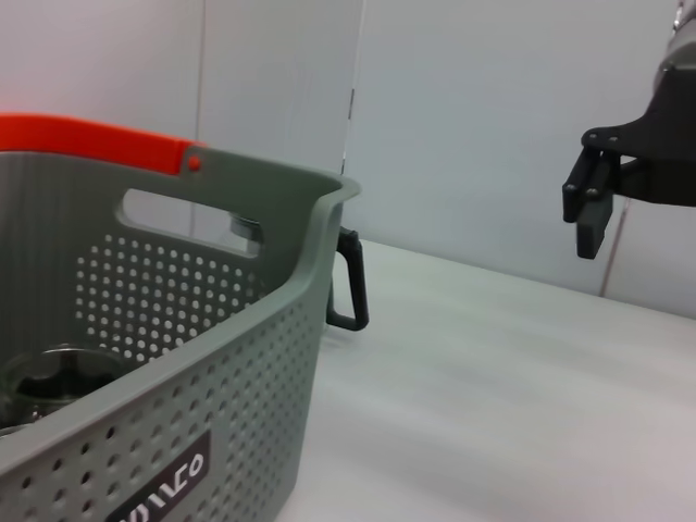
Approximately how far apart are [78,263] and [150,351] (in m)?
0.08

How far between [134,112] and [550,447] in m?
0.41

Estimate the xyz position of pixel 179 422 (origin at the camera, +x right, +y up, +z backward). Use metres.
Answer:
(-0.058, -0.056, -0.238)

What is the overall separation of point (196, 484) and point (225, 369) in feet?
0.15

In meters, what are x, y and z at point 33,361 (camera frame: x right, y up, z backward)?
(-0.203, -0.064, -0.441)

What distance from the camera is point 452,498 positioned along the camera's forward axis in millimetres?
424

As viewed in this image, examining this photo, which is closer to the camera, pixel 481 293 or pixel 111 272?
pixel 111 272

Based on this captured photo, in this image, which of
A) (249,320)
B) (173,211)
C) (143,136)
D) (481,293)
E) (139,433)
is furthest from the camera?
(481,293)

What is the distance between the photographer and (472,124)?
0.88 metres

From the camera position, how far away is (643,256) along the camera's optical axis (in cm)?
85.1

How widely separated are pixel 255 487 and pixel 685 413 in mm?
436

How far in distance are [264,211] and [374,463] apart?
0.610ft

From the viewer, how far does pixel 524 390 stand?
581mm

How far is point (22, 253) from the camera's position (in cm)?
44.6

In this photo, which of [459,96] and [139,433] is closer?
[139,433]

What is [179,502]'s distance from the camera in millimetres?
251

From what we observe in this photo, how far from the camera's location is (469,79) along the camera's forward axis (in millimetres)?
866

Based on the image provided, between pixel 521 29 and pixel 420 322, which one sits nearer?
pixel 420 322

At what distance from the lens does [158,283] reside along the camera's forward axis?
446mm

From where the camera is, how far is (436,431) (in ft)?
1.63

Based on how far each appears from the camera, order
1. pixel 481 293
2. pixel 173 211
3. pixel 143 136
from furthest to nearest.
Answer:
pixel 481 293
pixel 173 211
pixel 143 136

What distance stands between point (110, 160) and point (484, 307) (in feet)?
1.55

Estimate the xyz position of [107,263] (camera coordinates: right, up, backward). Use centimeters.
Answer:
(-15.9, 0.1, -45.4)
